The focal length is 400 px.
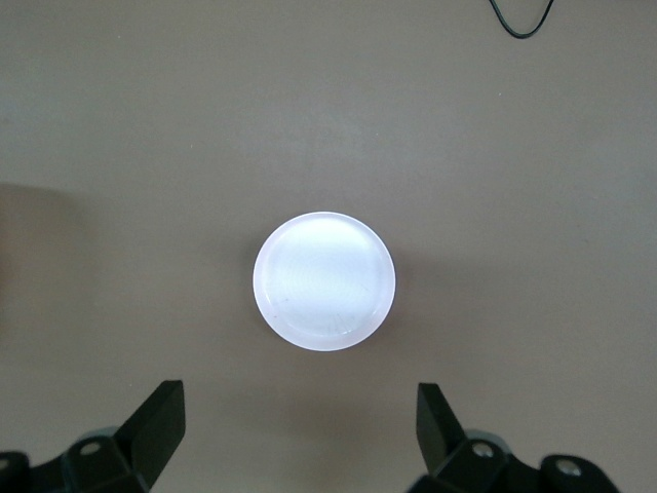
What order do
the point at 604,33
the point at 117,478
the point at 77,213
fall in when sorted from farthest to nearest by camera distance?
the point at 77,213
the point at 604,33
the point at 117,478

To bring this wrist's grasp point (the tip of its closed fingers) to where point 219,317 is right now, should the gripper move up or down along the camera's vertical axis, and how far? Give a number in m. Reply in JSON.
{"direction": "down", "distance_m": 0.037}

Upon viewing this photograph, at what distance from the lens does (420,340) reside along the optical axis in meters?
0.544

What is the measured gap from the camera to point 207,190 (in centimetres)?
52.6

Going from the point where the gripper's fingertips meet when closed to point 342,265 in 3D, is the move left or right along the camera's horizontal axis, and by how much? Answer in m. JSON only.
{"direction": "right", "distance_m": 0.026}

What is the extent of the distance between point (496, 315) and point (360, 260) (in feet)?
0.654

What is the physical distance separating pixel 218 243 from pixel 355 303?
201 mm

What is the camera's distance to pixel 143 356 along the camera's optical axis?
1.849 ft

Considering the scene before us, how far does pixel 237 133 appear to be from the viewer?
1.686 ft

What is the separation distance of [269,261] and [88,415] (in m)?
0.363

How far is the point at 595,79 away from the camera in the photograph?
0.488 m

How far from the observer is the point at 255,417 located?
22.42 inches

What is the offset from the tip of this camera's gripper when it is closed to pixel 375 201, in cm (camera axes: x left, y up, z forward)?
(-6.8, 12.0, 35.6)

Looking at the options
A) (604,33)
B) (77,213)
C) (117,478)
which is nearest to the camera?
(117,478)

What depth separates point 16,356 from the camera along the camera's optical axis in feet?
1.874

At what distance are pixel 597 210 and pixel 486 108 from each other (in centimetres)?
19.7

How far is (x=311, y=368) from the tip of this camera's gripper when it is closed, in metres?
0.407

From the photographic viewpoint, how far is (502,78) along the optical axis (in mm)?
492

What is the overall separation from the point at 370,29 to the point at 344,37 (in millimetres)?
33

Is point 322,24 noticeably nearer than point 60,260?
Yes

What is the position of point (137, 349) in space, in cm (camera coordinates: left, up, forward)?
(27.6, -14.5, 56.2)

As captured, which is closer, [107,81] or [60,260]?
[107,81]

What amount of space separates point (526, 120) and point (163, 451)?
527mm

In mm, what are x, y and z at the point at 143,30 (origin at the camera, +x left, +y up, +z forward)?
(239, 277, 500)

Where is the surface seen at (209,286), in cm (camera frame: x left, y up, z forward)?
(16.6, -5.2, 54.5)

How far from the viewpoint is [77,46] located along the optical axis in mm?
506

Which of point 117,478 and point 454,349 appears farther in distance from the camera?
point 454,349
